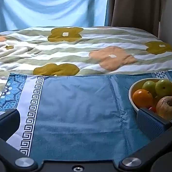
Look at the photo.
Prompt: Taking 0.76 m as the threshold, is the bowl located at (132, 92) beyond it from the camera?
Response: no

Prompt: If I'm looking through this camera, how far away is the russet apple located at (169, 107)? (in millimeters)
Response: 423

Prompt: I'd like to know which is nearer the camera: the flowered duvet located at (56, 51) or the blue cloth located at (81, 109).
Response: blue cloth

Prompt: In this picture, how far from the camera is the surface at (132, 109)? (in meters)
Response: 0.502

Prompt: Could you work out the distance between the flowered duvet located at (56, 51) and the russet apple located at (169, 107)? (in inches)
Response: 36.0

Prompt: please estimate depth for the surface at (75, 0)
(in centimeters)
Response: 166.4

